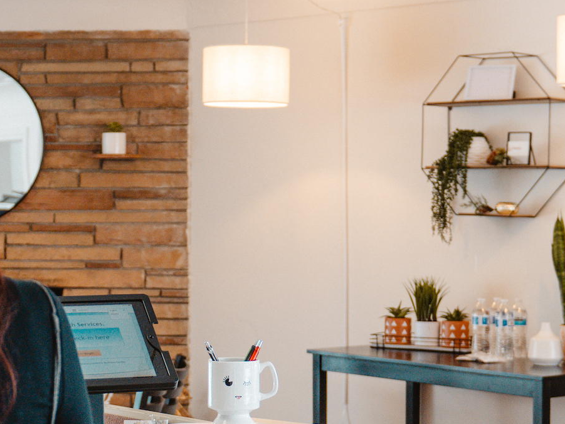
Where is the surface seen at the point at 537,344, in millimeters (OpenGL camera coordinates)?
(823, -435, -4547)

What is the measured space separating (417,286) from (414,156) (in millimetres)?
578

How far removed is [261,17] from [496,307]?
1680mm

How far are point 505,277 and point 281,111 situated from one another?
1224 mm

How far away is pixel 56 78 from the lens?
585cm

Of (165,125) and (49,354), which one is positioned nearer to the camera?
(49,354)

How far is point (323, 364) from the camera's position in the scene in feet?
16.1

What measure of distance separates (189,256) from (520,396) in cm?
171

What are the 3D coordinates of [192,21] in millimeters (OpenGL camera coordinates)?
(-395, 829, -5905)

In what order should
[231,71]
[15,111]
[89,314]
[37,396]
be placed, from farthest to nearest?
[15,111]
[231,71]
[89,314]
[37,396]

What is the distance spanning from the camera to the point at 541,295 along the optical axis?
4.98 m

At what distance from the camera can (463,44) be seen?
516 centimetres

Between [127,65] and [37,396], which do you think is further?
[127,65]

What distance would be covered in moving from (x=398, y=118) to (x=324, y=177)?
0.41m

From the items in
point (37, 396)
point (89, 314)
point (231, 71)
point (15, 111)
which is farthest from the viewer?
point (15, 111)

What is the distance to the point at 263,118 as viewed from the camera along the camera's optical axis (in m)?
5.76

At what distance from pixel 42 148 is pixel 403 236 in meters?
1.64

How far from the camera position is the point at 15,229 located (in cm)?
583

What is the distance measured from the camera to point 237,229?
5838 millimetres

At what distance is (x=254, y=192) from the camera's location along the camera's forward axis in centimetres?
578

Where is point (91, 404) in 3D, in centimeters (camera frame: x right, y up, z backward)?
(-31, -31, -214)

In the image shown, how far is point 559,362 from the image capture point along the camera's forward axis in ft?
14.9
